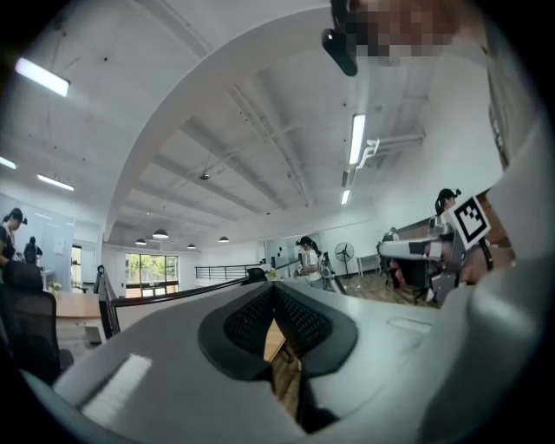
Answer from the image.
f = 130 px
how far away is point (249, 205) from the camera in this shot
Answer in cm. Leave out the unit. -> 632
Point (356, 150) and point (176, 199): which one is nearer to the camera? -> point (356, 150)
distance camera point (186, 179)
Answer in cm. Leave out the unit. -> 341
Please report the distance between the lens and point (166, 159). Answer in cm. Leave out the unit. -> 267
